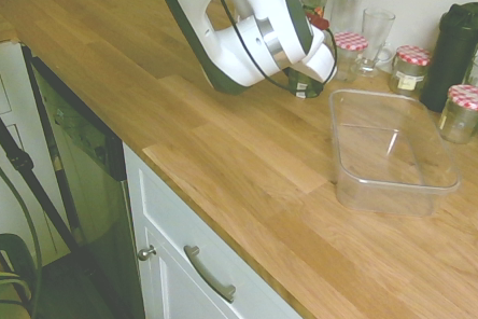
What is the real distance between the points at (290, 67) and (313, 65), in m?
0.184
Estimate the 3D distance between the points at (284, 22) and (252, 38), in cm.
6.8
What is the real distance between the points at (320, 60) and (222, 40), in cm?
19.4
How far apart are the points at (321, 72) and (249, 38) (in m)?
0.186
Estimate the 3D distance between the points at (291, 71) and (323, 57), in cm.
19.2
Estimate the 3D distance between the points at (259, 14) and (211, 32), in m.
0.081
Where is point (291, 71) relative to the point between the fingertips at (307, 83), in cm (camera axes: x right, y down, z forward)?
-3.5, -2.6, 0.2
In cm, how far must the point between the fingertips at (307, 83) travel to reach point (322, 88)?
5.1
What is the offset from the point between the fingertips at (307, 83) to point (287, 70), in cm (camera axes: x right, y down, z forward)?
-4.3, -2.7, -0.9
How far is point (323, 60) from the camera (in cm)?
74.6
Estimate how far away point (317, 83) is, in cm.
84.6
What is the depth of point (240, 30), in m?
0.624
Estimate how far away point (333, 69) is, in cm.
77.5
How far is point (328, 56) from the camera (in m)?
0.750
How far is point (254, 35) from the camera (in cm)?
61.7
